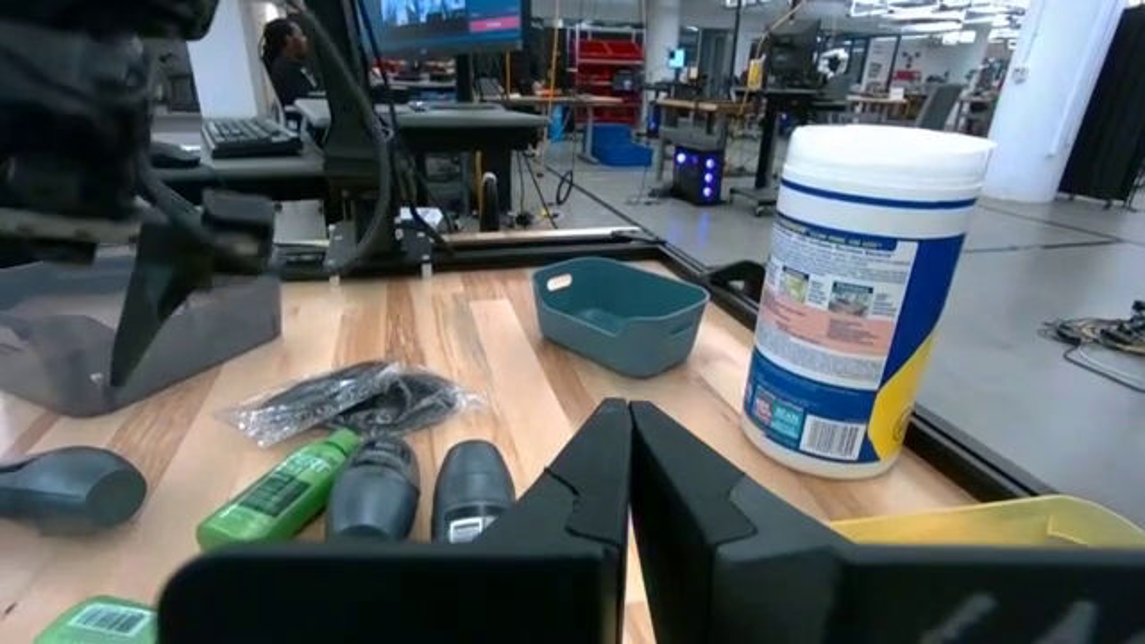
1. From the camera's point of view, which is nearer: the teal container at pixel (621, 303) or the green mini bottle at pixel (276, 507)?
green mini bottle
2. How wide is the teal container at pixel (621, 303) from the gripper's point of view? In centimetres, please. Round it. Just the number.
16
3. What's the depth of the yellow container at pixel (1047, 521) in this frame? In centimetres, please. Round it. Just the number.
26
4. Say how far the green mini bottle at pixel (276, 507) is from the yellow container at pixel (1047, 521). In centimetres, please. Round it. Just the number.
38
